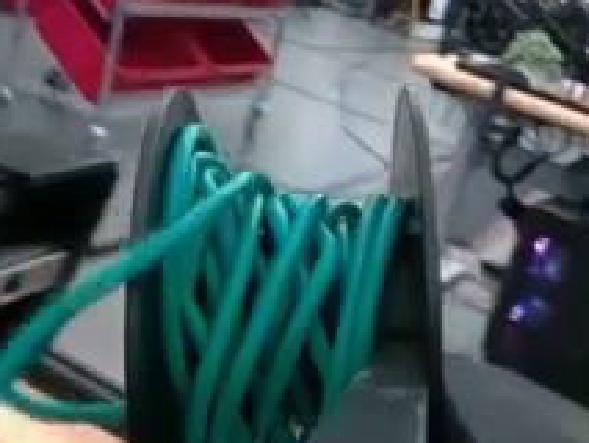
Say the depth of the spot at pixel [546, 73].
236 cm
Check the photo: how much farther is the spot at pixel [70, 67] than the spot at pixel [576, 380]?
73 cm
Taking 500 cm as the threshold, is the spot at pixel [587, 366] beyond it from the camera?
No
Depth reading at the spot at pixel [482, 209]?
309 cm
Does the spot at pixel [264, 145] appear deeper in the image than the spot at pixel [463, 231]?
Yes
